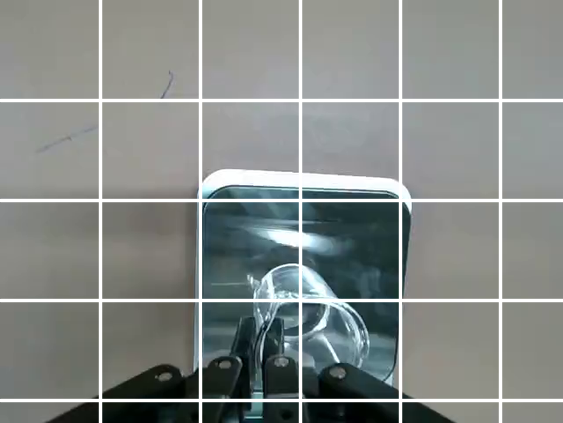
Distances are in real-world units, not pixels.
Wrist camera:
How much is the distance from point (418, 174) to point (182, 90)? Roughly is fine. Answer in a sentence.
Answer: The vector from point (418, 174) to point (182, 90) has a length of 18 cm.
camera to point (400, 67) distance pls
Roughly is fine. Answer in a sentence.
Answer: The camera sees point (400, 67) at a depth of 24 cm.
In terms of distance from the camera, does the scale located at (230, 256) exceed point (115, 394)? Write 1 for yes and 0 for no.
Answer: 1
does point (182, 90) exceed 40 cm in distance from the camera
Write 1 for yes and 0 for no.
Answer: 0
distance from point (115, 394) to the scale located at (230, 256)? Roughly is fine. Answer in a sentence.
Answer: The distance separating point (115, 394) and the scale located at (230, 256) is roughly 13 cm.
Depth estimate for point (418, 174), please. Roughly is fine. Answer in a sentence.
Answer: Along the camera's viewing axis, point (418, 174) is 25 cm out.
